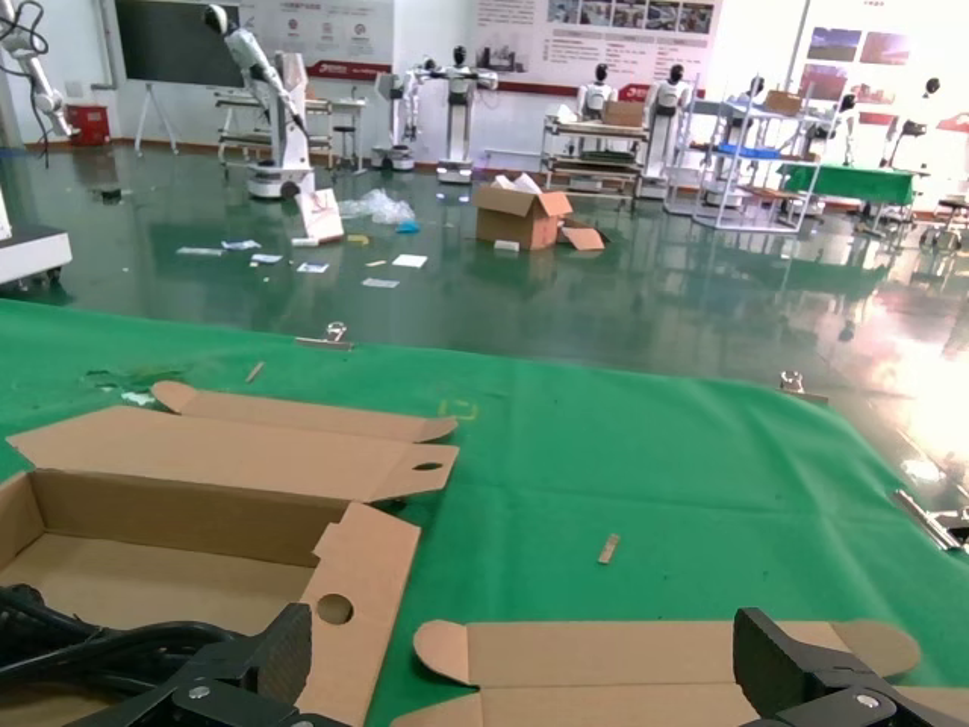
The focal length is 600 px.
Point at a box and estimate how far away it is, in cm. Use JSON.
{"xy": [523, 218], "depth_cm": 392.4}
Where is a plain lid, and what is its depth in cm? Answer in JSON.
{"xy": [190, 402], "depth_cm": 58.6}
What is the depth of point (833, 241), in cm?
472.3
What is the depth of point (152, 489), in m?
0.395
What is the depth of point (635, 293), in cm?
341.2
